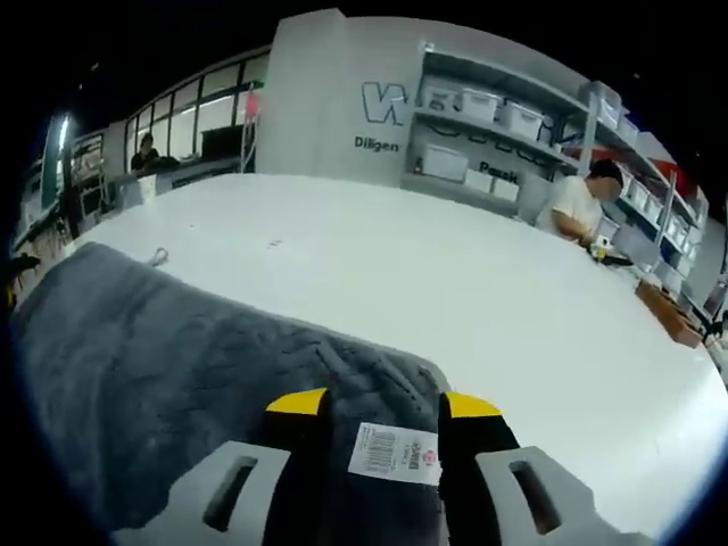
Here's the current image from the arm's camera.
proximity winner point (536, 320) vs point (429, 399):
point (429, 399)
point (287, 167) z distance from camera (m):
2.337
distance point (449, 180) to point (337, 274) (m):
1.973
point (536, 320) to point (331, 254) dist (m):
0.267
camera proximity point (331, 254) vs point (445, 137):
point (331, 254)
depth reading for point (449, 180) (m):
1.892
